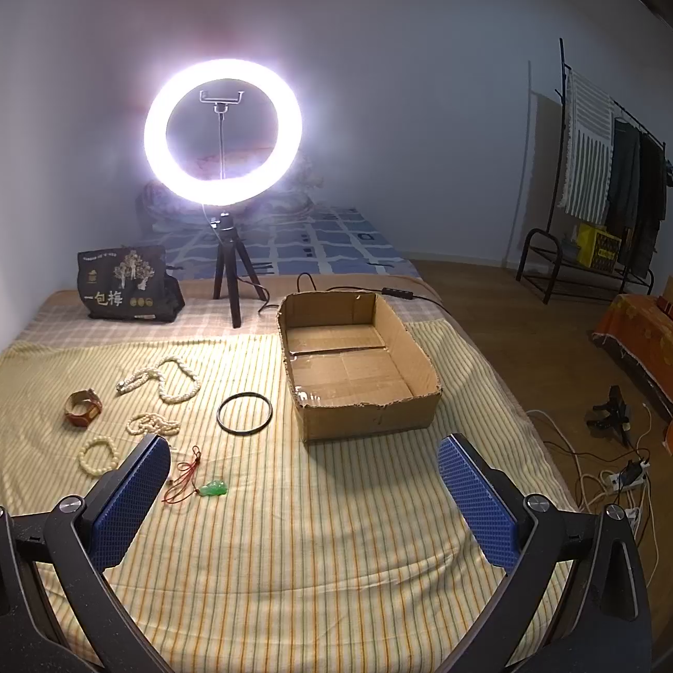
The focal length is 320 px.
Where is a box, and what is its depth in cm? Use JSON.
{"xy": [361, 376], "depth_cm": 44.1}
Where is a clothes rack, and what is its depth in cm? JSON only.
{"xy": [557, 256], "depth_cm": 129.3}
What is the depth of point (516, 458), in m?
0.315
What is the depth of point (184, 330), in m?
0.546
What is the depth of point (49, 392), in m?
0.389
